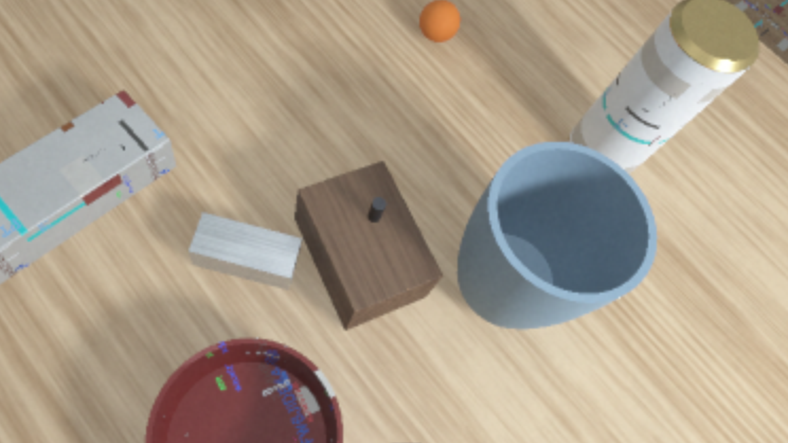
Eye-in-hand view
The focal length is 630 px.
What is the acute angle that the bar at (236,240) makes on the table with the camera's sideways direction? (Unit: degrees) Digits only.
11
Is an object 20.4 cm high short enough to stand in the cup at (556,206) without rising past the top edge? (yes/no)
no
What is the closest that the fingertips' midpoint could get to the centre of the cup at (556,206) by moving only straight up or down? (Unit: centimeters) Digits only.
18.9
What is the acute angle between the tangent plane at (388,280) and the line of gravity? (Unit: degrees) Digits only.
90
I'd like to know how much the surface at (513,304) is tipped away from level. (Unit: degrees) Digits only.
86
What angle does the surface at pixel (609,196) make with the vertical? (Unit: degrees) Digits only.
1
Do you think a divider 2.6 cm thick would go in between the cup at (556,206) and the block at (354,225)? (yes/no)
no
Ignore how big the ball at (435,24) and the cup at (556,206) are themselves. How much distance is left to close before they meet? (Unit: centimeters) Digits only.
14.6
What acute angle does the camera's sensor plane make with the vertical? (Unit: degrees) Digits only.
63
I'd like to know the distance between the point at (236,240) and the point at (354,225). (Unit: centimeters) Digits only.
7.2
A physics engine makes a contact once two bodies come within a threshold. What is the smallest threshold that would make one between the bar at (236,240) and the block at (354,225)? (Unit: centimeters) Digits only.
0.6
